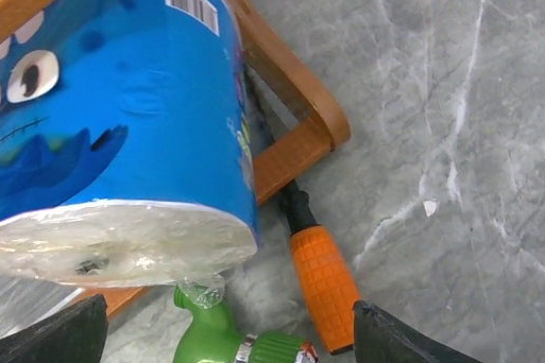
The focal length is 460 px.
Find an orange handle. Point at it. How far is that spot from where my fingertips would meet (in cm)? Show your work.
Where the fingertips would meet: at (226, 309), depth: about 14.9 cm
Orange handle: at (324, 275), depth: about 22.6 cm
Ahead = object depth - fingertip depth = 22.6 - 14.9 = 7.7 cm
Right of the fingertips: about 4.5 cm
Down from the fingertips: about -0.7 cm
Straight-line distance = sqrt(ahead^2 + right^2 + down^2) = sqrt(7.7^2 + 4.5^2 + (-0.7)^2) = 8.9 cm
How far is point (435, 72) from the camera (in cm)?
25.9
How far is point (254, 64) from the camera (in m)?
0.27
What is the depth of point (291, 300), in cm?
25.2
